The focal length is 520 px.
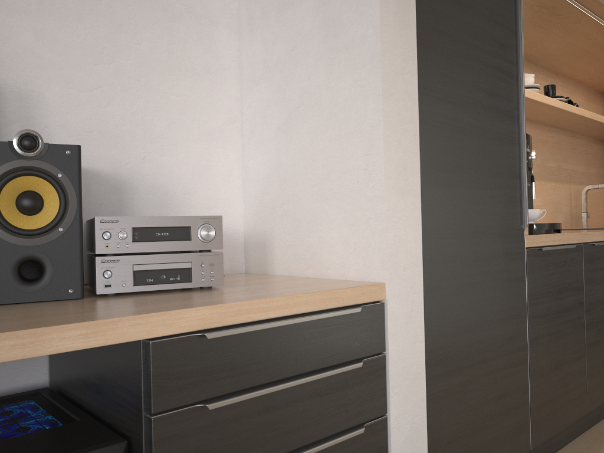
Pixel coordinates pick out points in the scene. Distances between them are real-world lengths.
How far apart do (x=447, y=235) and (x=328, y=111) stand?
1.58 feet

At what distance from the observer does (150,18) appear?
1.53 m

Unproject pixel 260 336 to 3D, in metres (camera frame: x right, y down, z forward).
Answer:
(-0.08, 0.22, 1.03)

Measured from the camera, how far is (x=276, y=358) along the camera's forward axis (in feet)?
3.48

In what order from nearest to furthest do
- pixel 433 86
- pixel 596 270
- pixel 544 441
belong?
1. pixel 433 86
2. pixel 544 441
3. pixel 596 270

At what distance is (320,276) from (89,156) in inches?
27.9

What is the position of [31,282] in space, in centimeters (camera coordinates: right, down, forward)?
(-55, 11, 107)

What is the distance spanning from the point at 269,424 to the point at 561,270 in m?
1.43

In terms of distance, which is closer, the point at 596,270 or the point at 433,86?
the point at 433,86

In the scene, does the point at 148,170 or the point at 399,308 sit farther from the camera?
the point at 148,170

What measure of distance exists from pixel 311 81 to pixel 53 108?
2.26 ft

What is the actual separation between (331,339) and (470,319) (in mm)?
579

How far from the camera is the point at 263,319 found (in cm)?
107

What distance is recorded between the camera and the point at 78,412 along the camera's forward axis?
1.06 m

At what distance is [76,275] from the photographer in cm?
110

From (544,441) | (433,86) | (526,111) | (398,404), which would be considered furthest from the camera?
(526,111)

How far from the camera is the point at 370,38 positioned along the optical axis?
1319mm

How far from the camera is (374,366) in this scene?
1.26m

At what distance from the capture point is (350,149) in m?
1.38

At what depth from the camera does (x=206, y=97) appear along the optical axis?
5.43 ft

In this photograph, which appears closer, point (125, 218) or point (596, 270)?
point (125, 218)

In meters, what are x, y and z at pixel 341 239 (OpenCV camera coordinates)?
(0.11, 0.03, 1.40)

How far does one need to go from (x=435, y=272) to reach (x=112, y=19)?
1139 millimetres
